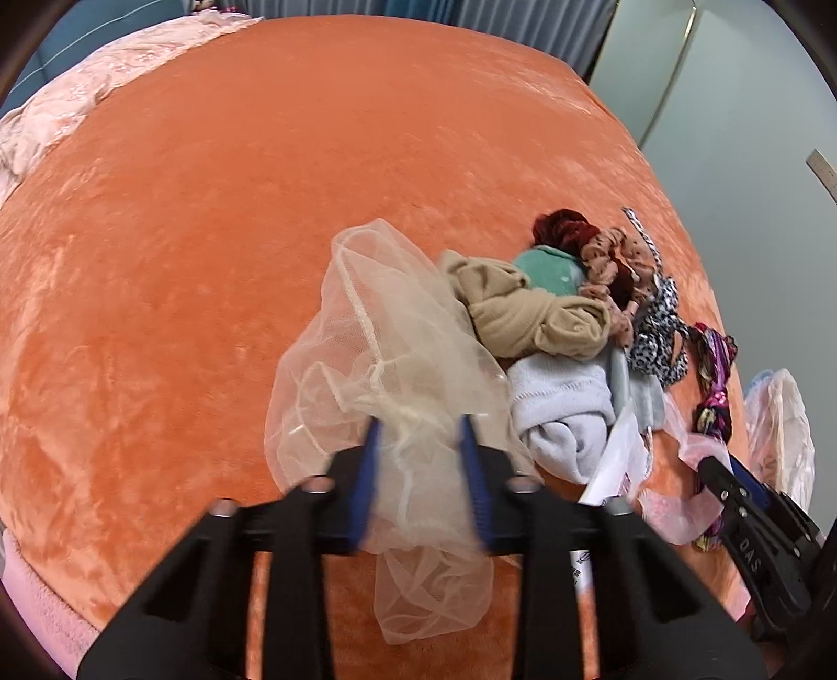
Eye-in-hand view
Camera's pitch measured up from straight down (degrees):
28
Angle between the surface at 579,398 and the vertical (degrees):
78
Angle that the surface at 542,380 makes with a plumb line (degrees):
57
